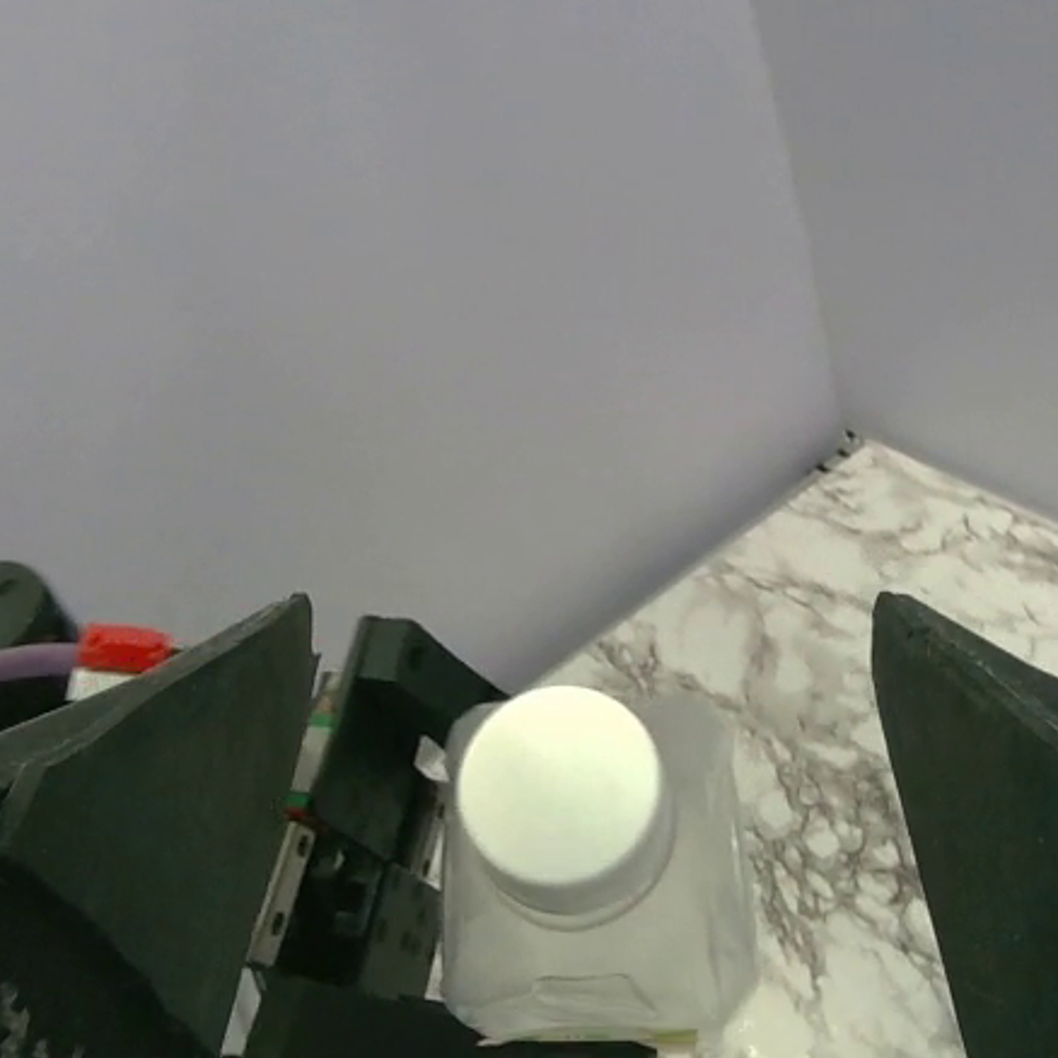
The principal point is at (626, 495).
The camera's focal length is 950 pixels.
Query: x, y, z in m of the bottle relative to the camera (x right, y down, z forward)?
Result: (-0.006, 0.070, 0.172)
